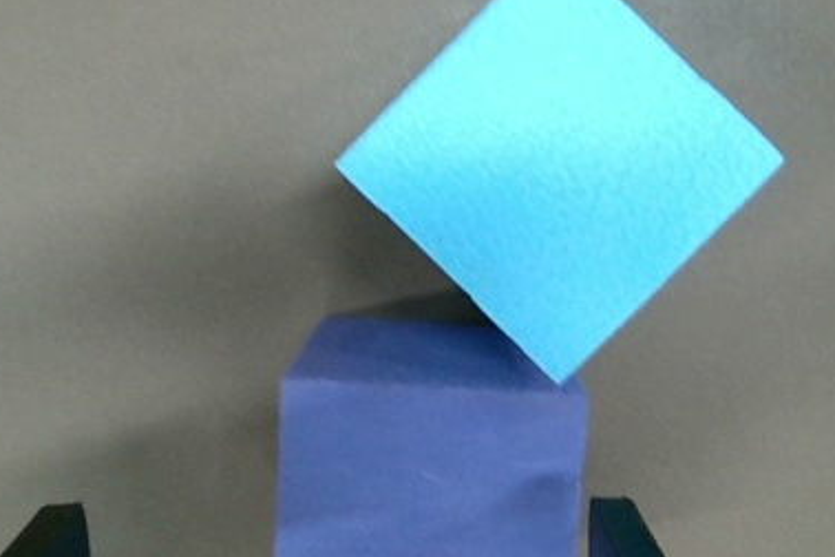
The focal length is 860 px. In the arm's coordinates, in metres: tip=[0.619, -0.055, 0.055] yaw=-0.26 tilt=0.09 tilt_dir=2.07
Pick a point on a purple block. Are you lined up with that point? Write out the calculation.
Purple block: at (431, 447)
Spot straight below the gripper: (342, 511)
Offset right in the picture ≈ 0.017 m
Offset up in the picture ≈ 0.013 m
Picture right, in the arm's axes = (cos(yaw), sin(yaw)) = (cos(-0.26), sin(-0.26)) = (0.966, -0.257)
Picture up, in the arm's axes = (-sin(yaw), cos(yaw)) = (0.257, 0.966)
Move = offset right × picture right + offset up × picture up = 0.017 × (0.966, -0.257) + 0.013 × (0.257, 0.966) = (0.020, 0.008) m
Target = tip + move = (0.619, -0.055) + (0.020, 0.008) = (0.639, -0.047) m
Distance to move = √(0.020² + 0.008²) = 0.022 m
Lined up (within 0.02 m)? 0.022 ≥ 0.02, so no
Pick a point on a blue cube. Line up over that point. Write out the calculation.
Blue cube: at (559, 160)
Spot straight below the gripper: (342, 511)
Offset right in the picture ≈ 0.042 m
Offset up in the picture ≈ 0.068 m
Picture right, in the arm's axes = (cos(yaw), sin(yaw)) = (cos(-0.26), sin(-0.26)) = (0.966, -0.257)
Picture up, in the arm's axes = (-sin(yaw), cos(yaw)) = (0.257, 0.966)
Move = offset right × picture right + offset up × picture up = 0.042 × (0.966, -0.257) + 0.068 × (0.257, 0.966) = (0.058, 0.055) m
Target = tip + move = (0.619, -0.055) + (0.058, 0.055) = (0.677, 0.000) m
Distance to move = √(0.058² + 0.055²) = 0.080 m
Lined up already (within 0.02 m)? 0.080 ≥ 0.02, so no
